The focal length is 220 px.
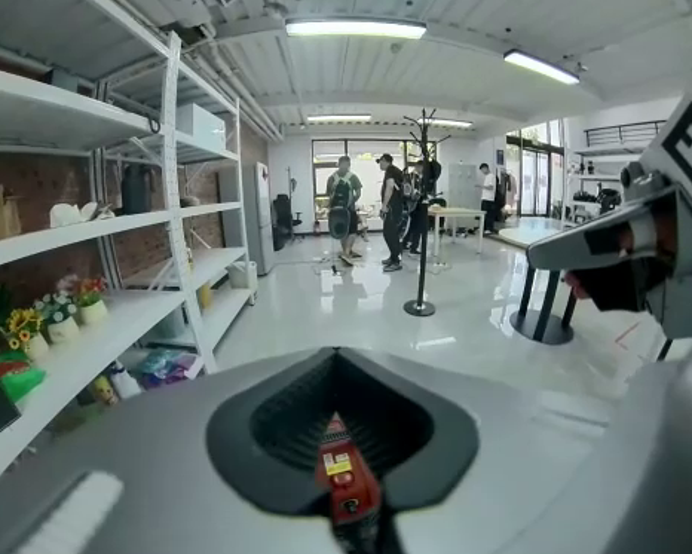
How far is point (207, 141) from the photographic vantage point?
1197mm

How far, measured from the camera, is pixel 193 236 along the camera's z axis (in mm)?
1898

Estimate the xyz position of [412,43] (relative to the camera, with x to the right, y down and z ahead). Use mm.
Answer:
(801, -2650, 1746)

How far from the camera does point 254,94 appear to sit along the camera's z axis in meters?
2.85

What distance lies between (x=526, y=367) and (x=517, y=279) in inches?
67.62

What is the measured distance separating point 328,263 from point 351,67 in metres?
2.88

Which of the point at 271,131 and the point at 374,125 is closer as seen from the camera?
the point at 271,131

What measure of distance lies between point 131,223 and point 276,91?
11.943ft

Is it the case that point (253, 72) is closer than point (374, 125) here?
Yes

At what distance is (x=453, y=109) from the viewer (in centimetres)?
328.9

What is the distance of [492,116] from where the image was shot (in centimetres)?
343.8

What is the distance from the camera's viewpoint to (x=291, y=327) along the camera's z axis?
5.901ft

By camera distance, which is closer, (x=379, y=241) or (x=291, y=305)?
(x=291, y=305)

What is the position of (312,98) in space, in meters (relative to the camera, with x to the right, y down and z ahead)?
(-0.550, -2.970, 3.052)

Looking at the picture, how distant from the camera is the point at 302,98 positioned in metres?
3.03

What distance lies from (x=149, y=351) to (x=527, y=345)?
2.58 metres

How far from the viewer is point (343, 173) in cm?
293.2
